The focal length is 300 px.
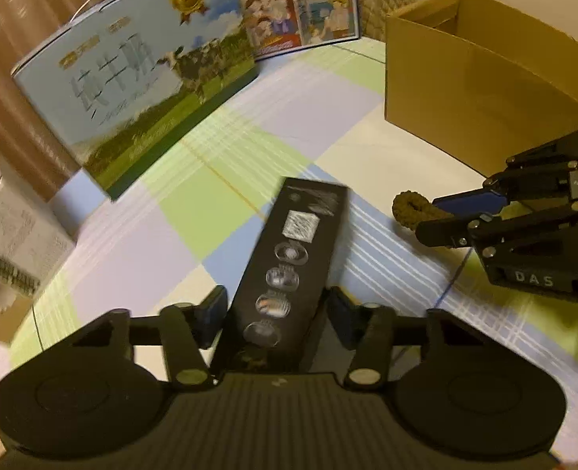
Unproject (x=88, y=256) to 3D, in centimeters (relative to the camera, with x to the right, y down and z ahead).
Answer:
(-22.6, 2.8, 27.9)

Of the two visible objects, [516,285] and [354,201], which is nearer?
[516,285]

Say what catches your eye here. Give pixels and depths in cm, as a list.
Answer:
- black box (286,270): 14.4 cm
- desk (223,155): 31.9 cm

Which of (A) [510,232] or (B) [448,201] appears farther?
(B) [448,201]

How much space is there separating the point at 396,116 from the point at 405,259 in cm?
16.6

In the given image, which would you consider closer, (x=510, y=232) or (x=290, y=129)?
(x=510, y=232)

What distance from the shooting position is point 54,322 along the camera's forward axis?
242 millimetres

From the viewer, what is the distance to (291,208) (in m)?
0.160

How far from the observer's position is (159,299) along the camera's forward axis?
243 mm

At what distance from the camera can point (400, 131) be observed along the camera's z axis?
29.7 centimetres

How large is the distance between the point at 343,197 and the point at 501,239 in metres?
0.090

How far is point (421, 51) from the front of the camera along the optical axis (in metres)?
0.204

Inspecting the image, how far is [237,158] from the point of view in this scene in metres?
0.314

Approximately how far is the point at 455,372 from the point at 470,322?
0.558 feet

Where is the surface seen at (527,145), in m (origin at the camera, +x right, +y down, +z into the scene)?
(0.206, -0.073, 0.183)

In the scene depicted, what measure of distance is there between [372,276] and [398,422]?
18.3 cm

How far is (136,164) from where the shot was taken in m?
0.314

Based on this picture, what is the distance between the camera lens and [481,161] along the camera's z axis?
0.792 feet
